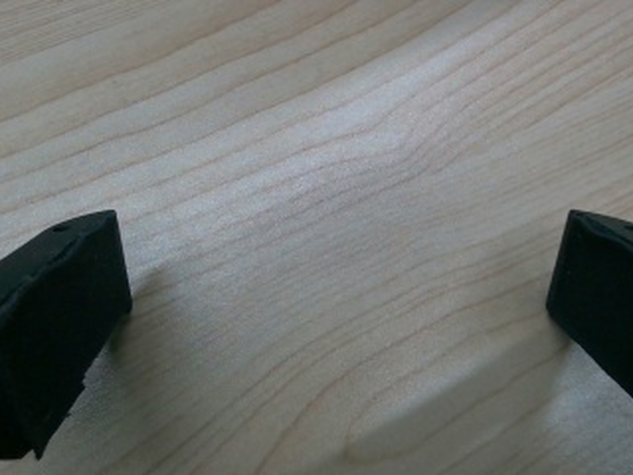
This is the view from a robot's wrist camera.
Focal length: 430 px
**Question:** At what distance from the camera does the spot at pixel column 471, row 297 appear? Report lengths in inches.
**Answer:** Estimated at 3.8 inches.

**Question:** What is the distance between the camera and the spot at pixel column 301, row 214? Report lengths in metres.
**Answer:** Estimated at 0.103 metres.

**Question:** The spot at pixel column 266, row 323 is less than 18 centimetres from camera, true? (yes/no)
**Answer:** yes

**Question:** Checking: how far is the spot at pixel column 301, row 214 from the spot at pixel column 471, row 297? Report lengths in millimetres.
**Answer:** Estimated: 43 millimetres.

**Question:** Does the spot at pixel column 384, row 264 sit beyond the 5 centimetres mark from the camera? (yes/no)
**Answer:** yes

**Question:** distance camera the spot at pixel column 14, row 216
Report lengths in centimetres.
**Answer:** About 10.0 centimetres from the camera.

